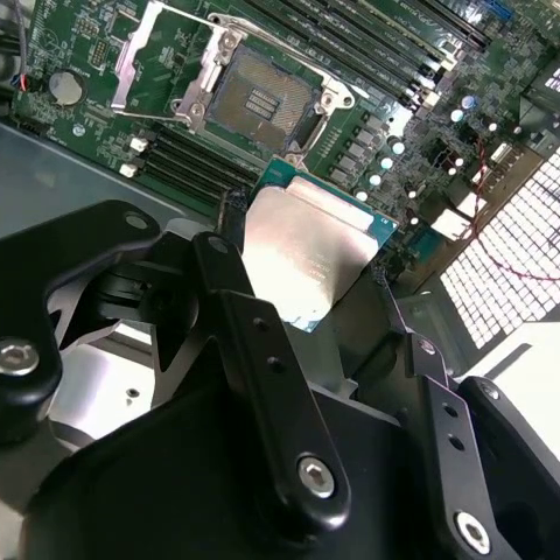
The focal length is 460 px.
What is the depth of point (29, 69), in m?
0.287
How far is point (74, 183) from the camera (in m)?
0.293
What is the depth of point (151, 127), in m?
0.306
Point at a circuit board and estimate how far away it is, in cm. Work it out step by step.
Location: (347, 88)
Endpoints: (14, 111), (517, 111)
Size in the image = 517 - 14 = 503 px
Physical size ~ 32.8 cm
Distance = focal length * physical size / size in the image = 460 * 32.8 / 503 = 30.0 cm
